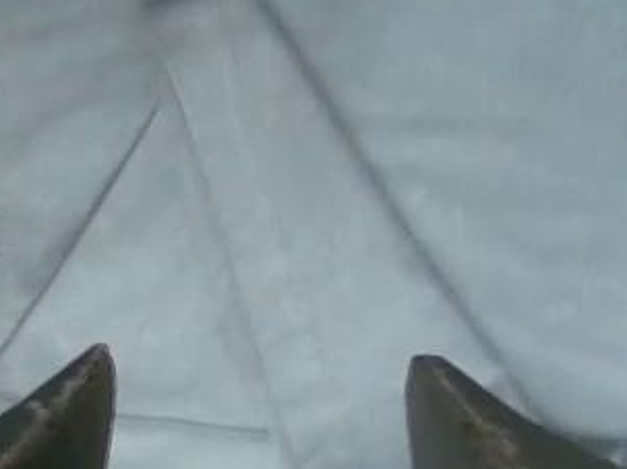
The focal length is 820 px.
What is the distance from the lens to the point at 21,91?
24.3 centimetres

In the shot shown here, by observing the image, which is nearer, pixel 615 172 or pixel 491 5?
pixel 491 5

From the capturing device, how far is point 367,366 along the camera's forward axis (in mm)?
299

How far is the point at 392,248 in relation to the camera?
0.920 feet

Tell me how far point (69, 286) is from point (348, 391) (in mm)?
109

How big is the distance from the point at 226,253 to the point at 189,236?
14 mm

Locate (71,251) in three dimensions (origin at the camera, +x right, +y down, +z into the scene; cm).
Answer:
(-8.0, 0.6, 26.6)

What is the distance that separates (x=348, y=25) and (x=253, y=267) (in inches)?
3.37

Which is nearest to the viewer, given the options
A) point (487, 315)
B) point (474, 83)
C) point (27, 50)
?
point (27, 50)

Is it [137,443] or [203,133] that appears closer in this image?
[203,133]

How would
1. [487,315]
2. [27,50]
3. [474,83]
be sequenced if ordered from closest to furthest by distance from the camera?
1. [27,50]
2. [474,83]
3. [487,315]

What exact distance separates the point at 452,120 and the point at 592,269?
0.080 meters

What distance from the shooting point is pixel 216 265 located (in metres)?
0.275

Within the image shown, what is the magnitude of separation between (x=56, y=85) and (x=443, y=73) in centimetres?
11.9

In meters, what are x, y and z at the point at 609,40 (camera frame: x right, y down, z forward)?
(0.093, -0.061, 0.260)

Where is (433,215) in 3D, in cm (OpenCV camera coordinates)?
(4.0, -0.6, 27.7)

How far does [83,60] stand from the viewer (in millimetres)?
242

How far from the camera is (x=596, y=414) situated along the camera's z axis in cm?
32.1

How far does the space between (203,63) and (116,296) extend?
0.086m

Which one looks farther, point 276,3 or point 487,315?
point 487,315

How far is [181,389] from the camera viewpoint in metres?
0.294

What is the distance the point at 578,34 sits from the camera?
0.258m

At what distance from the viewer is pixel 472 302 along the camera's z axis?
11.54 inches
